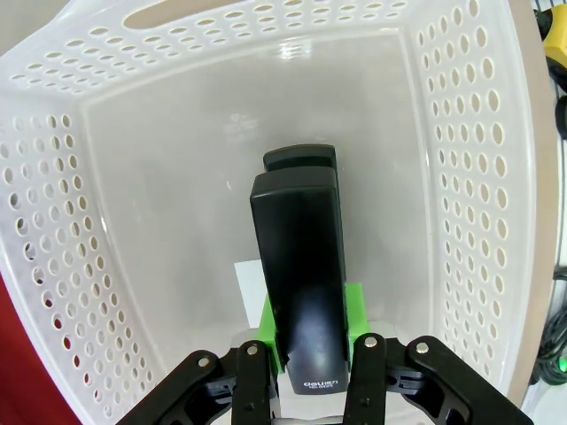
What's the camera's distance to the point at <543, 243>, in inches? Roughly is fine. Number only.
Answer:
6
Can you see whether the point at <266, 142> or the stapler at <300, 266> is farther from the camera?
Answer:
point at <266, 142>
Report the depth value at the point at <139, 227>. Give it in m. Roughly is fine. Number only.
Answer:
0.17
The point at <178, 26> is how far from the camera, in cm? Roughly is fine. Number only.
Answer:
11
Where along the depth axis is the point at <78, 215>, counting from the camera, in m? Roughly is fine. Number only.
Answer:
0.15
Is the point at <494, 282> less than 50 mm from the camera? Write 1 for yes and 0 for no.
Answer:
0
